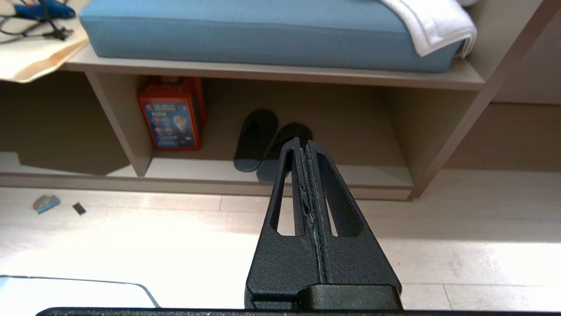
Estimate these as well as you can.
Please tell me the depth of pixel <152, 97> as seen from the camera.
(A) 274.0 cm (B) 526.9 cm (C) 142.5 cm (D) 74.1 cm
D

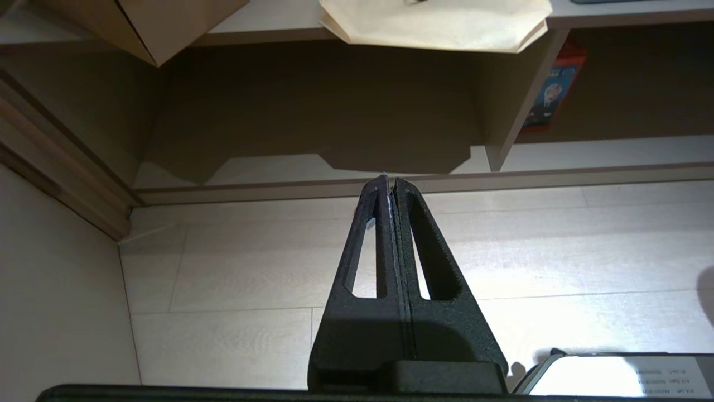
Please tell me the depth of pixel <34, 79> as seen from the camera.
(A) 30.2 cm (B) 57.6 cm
B

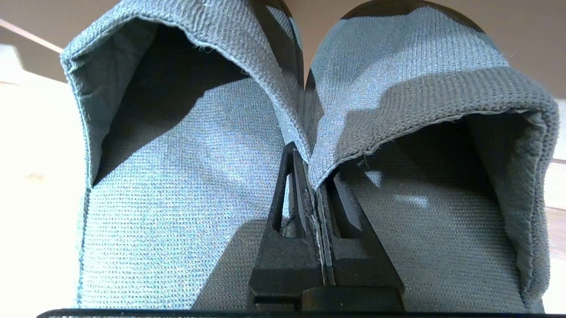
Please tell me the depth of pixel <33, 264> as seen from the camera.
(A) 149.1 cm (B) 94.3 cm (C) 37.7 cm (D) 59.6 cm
D

